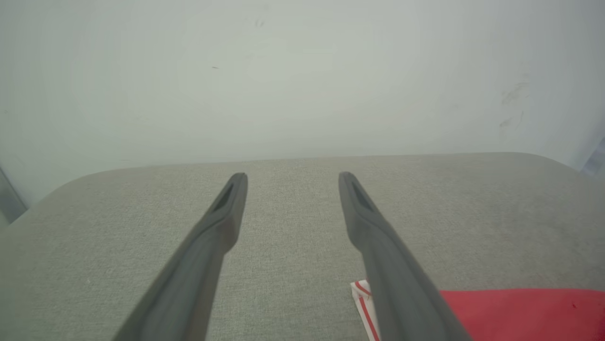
Please report the distance between the lens and the spot at (235,291). Answer in mm.

224 mm

Tell me how far into the scene the spot at (95,149) sits, measured from the camera. Answer in mm.

588 mm

So how far is the spot at (451,255) from the spot at (99,142) in mm?

775 mm

Of the two, the spot at (99,247) and the spot at (237,158), which one is farther back?

the spot at (237,158)

Which of these two is further from the camera: the spot at (451,255), the spot at (277,180)?

the spot at (277,180)

